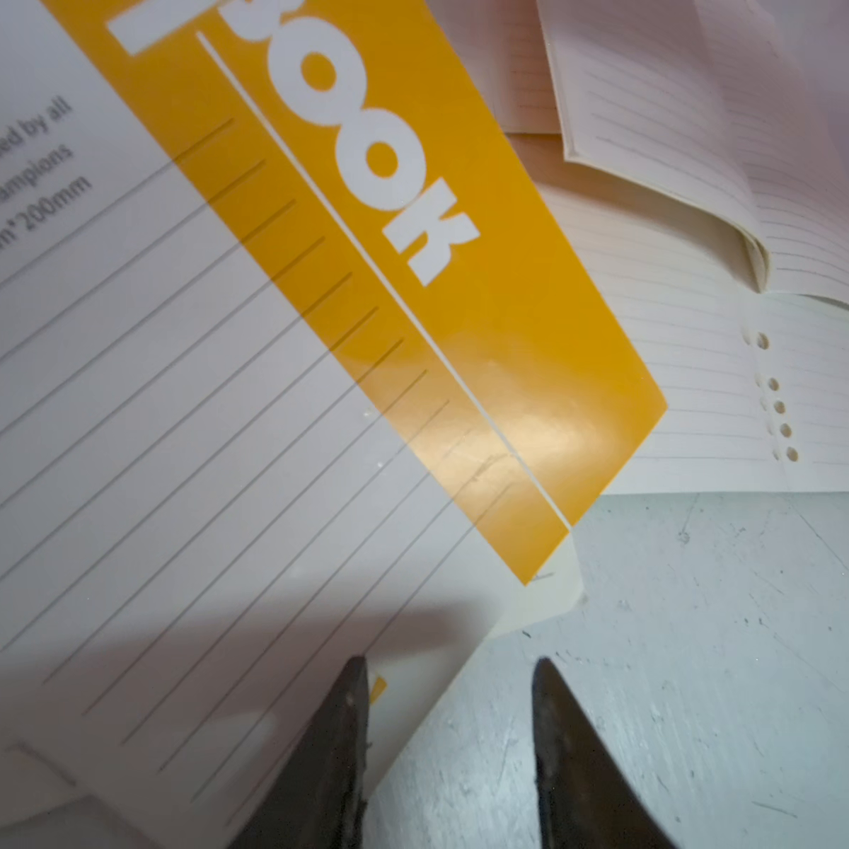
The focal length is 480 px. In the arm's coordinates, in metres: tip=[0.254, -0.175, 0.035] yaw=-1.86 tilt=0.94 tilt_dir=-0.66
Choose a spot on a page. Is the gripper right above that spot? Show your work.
Page: at (818, 237)
Where the gripper would land: (412, 677)
Offset right in the image ≈ 0.241 m
Offset up in the image ≈ 0.201 m
Image right, in the arm's axes = (cos(yaw), sin(yaw)) = (cos(-1.86), sin(-1.86)) = (-0.285, -0.958)
Image up, in the arm's axes = (-sin(yaw), cos(yaw)) = (0.958, -0.285)
Move = offset right · image right + offset up · image up = 0.241 · (-0.285, -0.958) + 0.201 · (0.958, -0.285) = (0.124, -0.288) m
New position = tip + move = (0.254, -0.175) + (0.124, -0.288) = (0.378, -0.463) m
Length of the move = √(0.124² + (-0.288)²) = 0.314 m
Lined up (within 0.02 m)? 0.314 ≥ 0.02, so no
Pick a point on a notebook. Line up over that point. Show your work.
Notebook: at (690, 178)
Where the gripper would land: (412, 677)
Offset right in the image ≈ 0.096 m
Offset up in the image ≈ 0.157 m
Image right, in the arm's axes = (cos(yaw), sin(yaw)) = (cos(-1.86), sin(-1.86)) = (-0.285, -0.958)
Image up, in the arm's axes = (-sin(yaw), cos(yaw)) = (0.958, -0.285)
Move = offset right · image right + offset up · image up = 0.096 · (-0.285, -0.958) + 0.157 · (0.958, -0.285) = (0.123, -0.137) m
New position = tip + move = (0.254, -0.175) + (0.123, -0.137) = (0.377, -0.312) m
Length of the move = √(0.123² + (-0.137)²) = 0.184 m
Lined up before moving (within 0.02 m)? 0.184 ≥ 0.02, so no
